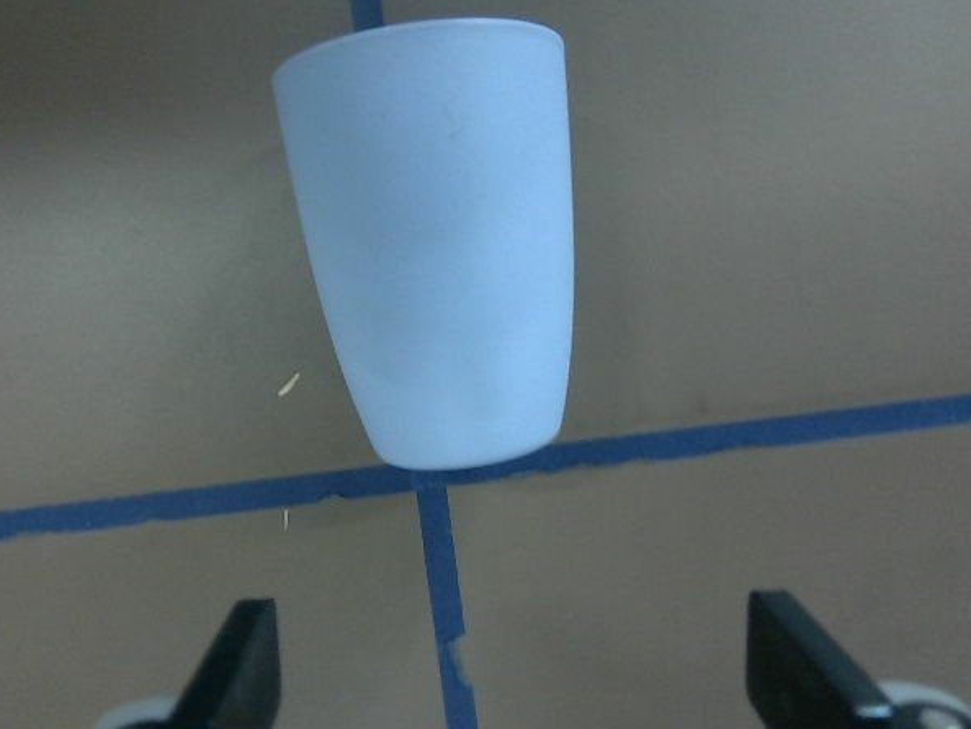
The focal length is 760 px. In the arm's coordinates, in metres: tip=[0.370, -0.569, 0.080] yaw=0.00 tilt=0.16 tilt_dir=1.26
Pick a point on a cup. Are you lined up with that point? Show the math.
Cup: at (424, 128)
Spot straight below the gripper: (478, 530)
Gap right in the image ≈ -0.015 m
Gap up in the image ≈ 0.106 m
Image right, in the arm's axes = (cos(yaw), sin(yaw)) = (cos(0.00), sin(0.00)) = (1.000, 0.000)
Image up, in the arm's axes = (-sin(yaw), cos(yaw)) = (0.000, 1.000)
Move = gap right * image right + gap up * image up = -0.015 * (1.000, 0.000) + 0.106 * (0.000, 1.000) = (-0.015, 0.106) m
Goal = tip + move = (0.370, -0.569) + (-0.015, 0.106) = (0.355, -0.463) m
Distance to move = sqrt((-0.015)^2 + 0.106^2) = 0.107 m
Lined up (within 0.02 m)? 0.107 >= 0.02, so no
